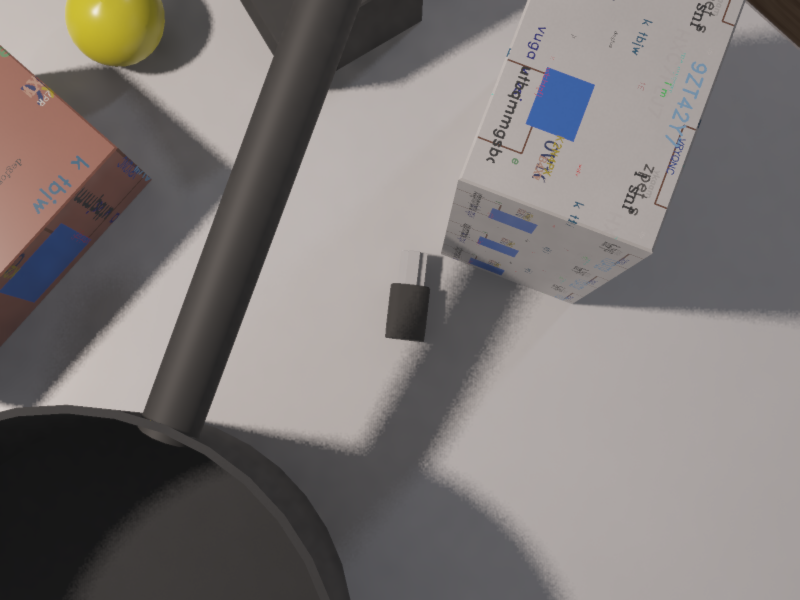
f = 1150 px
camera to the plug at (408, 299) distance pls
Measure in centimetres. About 50.4 cm.
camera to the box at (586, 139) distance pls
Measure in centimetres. About 35.1 cm.
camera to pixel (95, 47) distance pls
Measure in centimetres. About 49.4 cm.
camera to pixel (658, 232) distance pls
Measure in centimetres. About 34.8 cm.
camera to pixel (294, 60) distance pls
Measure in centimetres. About 38.5 cm.
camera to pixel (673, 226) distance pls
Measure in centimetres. About 52.0 cm.
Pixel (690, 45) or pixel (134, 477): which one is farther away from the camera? Pixel (134, 477).
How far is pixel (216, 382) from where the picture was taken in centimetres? About 40.3 cm.
